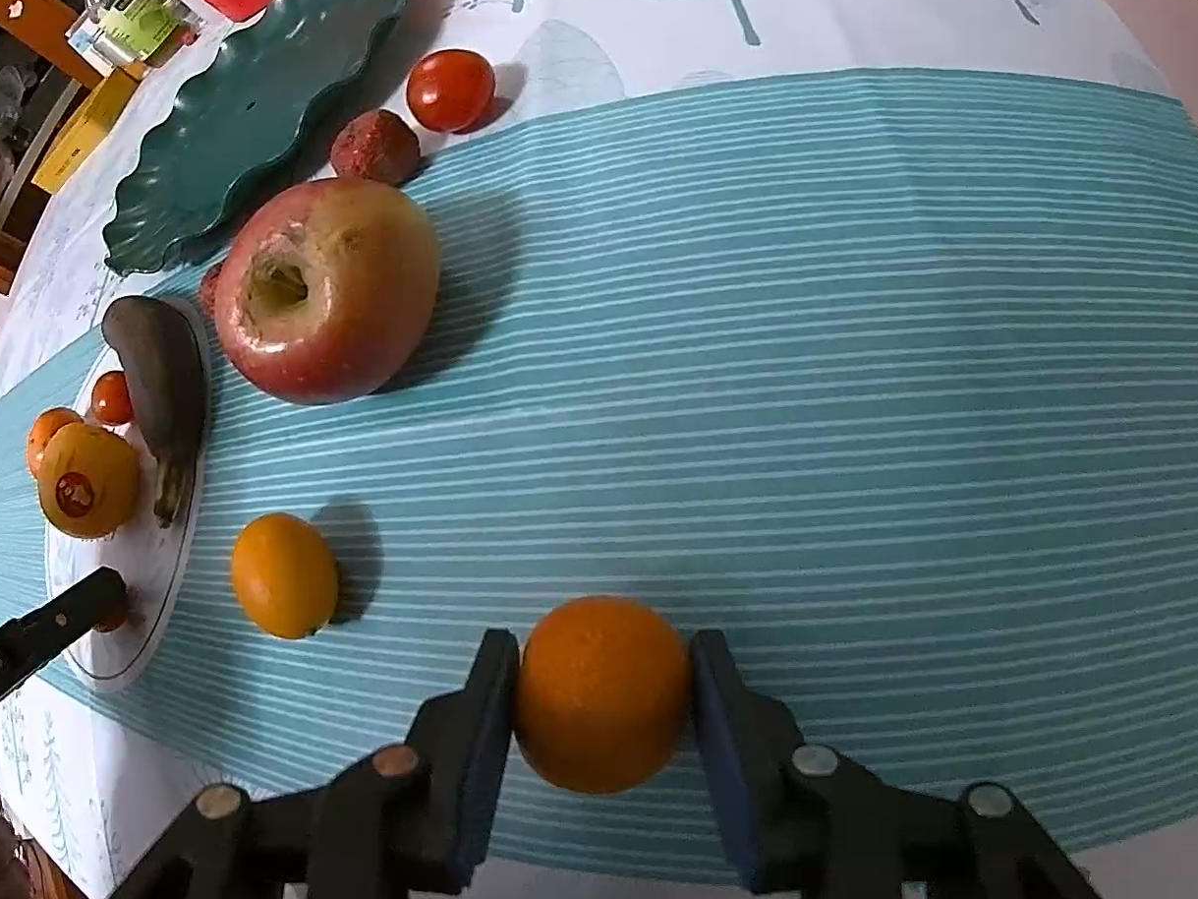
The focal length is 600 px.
From the viewpoint of this photo, the small orange is 10 centimetres away.
The estimated width of the small orange is 3 centimetres.
